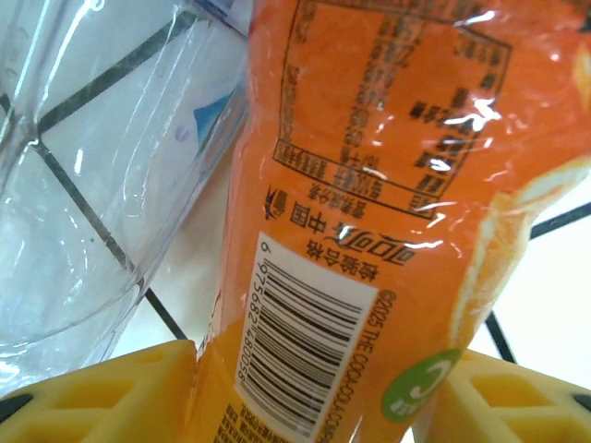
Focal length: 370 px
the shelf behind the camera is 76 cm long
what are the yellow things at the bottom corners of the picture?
they look like the gripper's fingers.
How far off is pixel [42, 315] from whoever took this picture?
approx. 13.8 centimetres
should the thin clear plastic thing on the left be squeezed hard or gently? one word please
gently
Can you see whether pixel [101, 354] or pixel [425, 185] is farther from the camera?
pixel [101, 354]
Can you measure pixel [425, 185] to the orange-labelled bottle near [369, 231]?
approx. 1.0 centimetres
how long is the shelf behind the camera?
76 cm
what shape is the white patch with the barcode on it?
a rectangle
